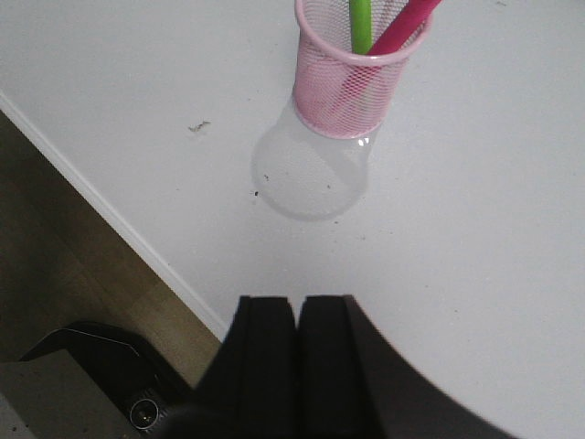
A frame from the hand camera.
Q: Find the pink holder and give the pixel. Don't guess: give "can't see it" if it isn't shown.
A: (x=352, y=79)
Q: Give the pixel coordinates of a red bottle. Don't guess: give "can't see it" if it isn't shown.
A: can't see it
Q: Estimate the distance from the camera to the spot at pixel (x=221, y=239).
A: Roughly 33.3 cm
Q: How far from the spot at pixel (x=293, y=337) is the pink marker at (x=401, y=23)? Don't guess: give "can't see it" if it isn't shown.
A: Roughly 25.3 cm
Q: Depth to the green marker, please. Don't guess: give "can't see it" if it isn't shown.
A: Roughly 31.8 cm
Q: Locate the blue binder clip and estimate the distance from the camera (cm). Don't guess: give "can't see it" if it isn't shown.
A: can't see it
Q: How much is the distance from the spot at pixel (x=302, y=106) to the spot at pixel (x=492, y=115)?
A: Roughly 16.5 cm
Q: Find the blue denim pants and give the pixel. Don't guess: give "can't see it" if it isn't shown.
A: can't see it
